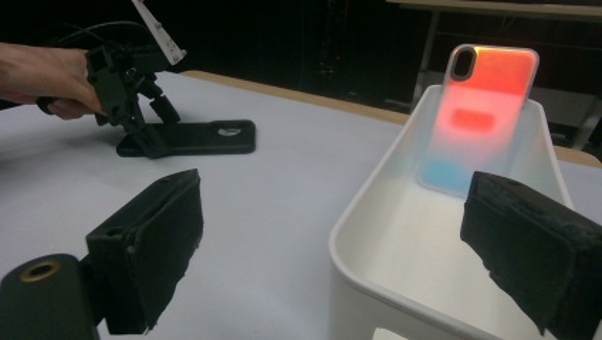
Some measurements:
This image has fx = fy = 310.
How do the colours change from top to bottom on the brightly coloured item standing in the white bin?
Red fading to blue
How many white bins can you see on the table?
One
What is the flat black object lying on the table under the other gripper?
A phone case
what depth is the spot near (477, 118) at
0.299 m
